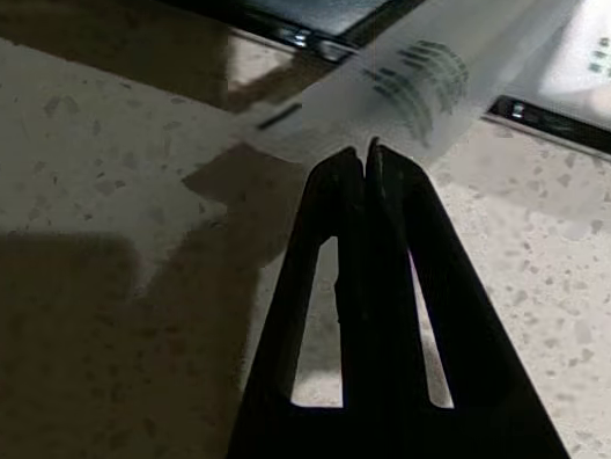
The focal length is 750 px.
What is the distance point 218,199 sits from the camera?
0.205 m

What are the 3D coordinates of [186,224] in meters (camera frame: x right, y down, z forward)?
(-0.033, -0.002, 0.205)

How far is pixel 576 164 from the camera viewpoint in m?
0.215

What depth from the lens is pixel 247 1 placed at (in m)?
0.187

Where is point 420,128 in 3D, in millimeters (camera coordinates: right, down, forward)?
(21, -19, 141)

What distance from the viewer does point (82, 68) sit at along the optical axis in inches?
7.72

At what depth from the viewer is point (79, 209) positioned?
0.662ft

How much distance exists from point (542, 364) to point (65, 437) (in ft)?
0.456

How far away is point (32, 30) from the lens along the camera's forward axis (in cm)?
19.3

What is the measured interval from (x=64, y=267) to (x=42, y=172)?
26mm

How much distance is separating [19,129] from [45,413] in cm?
7.9

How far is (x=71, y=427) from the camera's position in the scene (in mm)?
211

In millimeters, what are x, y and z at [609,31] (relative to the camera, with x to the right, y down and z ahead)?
(76, -50, 188)

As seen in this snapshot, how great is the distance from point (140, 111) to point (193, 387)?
78mm

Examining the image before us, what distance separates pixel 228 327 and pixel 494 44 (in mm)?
106

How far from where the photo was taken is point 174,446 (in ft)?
0.706

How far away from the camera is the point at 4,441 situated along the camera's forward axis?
0.210 meters
